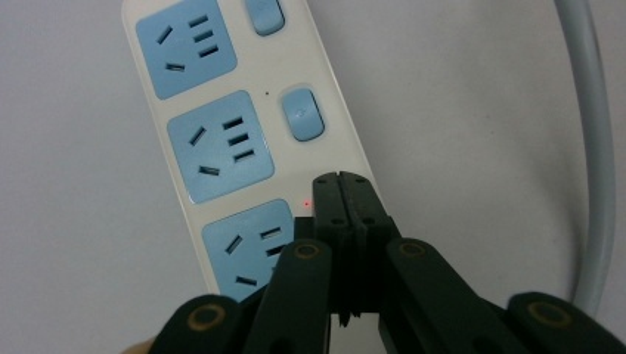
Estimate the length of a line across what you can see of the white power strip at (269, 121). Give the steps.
Physical size: about 7.0 cm
Opposite edges: (164, 156), (341, 98)
Size in pixels = sqrt((341 - 164)^2 + (156 - 98)^2) = 186 px
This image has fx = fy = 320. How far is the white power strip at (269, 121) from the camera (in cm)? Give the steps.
Depth = focal length * physical size / size in pixels = 320 * 7.0 / 186 = 12.0 cm
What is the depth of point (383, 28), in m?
0.143
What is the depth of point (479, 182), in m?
0.133
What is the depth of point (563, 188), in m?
0.129
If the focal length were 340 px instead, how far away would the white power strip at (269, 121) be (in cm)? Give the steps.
Depth = focal length * physical size / size in pixels = 340 * 7.0 / 186 = 12.8 cm
